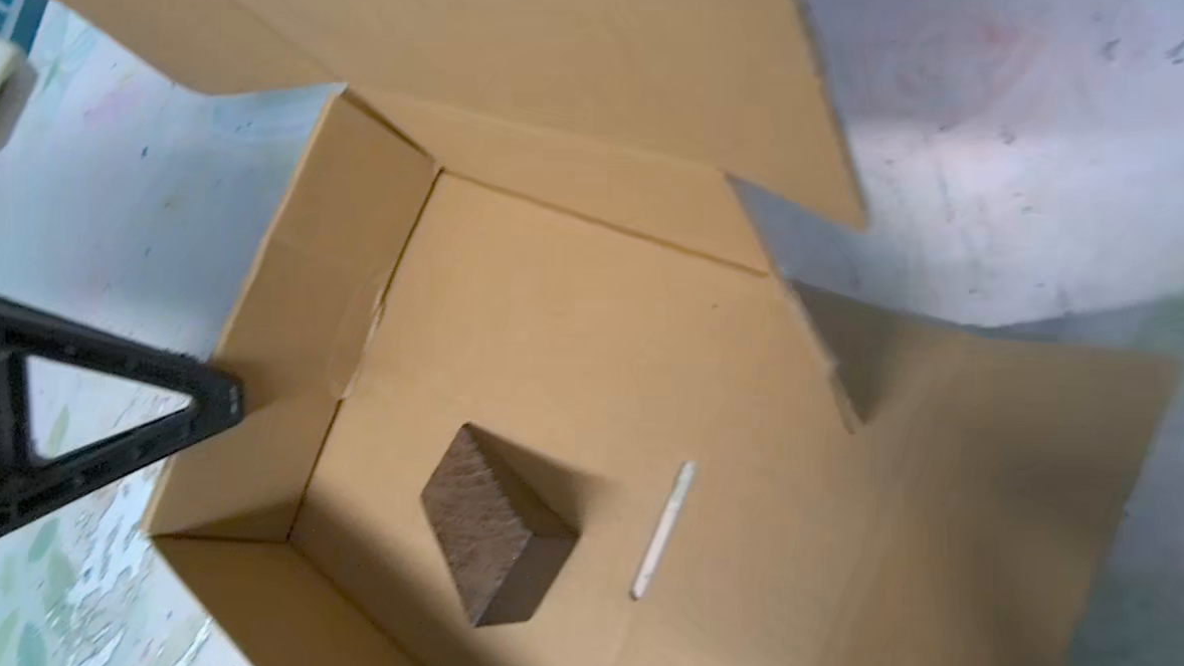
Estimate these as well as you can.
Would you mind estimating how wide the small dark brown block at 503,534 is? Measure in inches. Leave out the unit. 1.3
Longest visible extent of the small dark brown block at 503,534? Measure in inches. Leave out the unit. 2.0
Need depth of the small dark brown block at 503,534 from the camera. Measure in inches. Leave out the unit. 7.8
